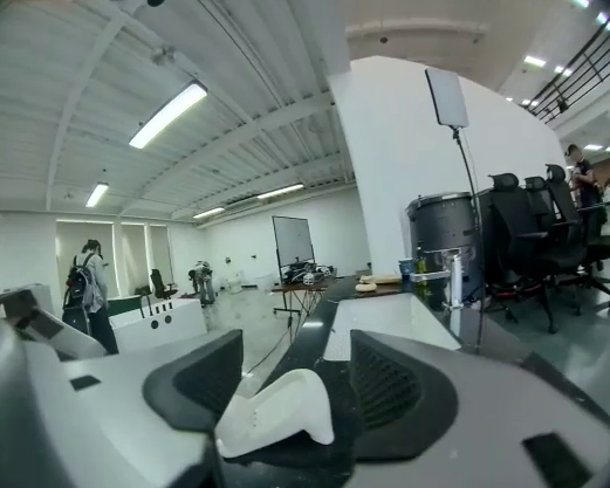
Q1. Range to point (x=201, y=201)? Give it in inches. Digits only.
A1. 192.0

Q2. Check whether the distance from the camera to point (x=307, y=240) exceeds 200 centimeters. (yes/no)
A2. yes

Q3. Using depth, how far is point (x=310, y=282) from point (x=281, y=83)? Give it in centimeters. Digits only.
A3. 230.4

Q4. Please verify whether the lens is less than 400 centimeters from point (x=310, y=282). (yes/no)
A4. yes

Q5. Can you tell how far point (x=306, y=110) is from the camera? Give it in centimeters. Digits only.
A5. 203.8

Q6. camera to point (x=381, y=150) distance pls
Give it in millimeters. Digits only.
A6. 1426

